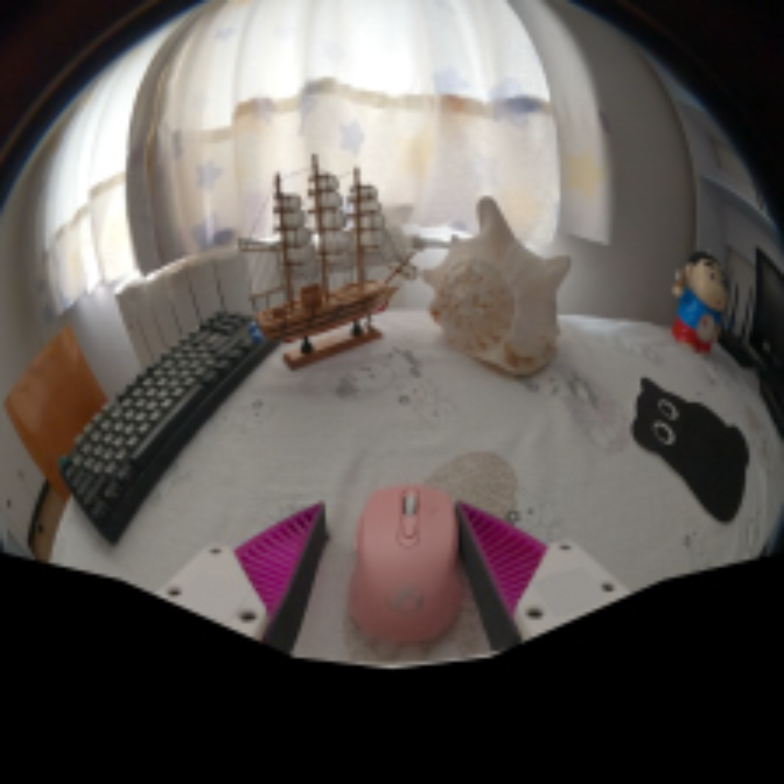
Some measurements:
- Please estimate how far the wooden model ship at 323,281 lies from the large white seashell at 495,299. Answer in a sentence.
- The large white seashell at 495,299 lies at a distance from the wooden model ship at 323,281 of about 19.5 centimeters.
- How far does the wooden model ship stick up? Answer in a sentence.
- In this pose, the height of the wooden model ship is 20.2 centimeters.
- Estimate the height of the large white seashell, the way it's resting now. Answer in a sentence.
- In this pose, the height of the large white seashell is 16.0 centimeters.
